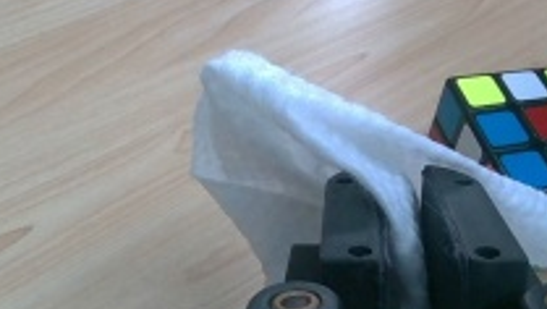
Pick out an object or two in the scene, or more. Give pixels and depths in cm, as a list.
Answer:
- scrambled colour cube (543, 153): 17.5 cm
- crumpled white wipe (315, 163): 10.8 cm

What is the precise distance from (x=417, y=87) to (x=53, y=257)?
179 millimetres

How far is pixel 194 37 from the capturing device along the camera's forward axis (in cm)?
30.3

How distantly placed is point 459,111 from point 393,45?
4.69 inches

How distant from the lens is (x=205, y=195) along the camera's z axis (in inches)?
9.23

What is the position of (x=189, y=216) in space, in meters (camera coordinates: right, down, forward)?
(-0.032, 0.024, 0.228)

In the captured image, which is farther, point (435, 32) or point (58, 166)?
point (435, 32)

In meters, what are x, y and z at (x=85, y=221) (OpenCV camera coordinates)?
(-0.071, 0.026, 0.226)

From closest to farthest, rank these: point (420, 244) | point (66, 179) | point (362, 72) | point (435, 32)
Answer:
point (420, 244)
point (66, 179)
point (362, 72)
point (435, 32)

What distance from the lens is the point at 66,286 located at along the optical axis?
20.7 cm

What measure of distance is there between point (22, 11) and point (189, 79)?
10.1 cm

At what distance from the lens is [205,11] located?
31.9 centimetres

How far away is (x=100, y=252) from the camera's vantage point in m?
0.217

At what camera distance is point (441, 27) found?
31.5 centimetres

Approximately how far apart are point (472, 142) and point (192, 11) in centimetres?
18.6

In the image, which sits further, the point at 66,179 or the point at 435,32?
the point at 435,32

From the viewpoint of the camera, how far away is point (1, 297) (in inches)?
8.06

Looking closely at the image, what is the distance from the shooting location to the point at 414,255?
8.8 cm
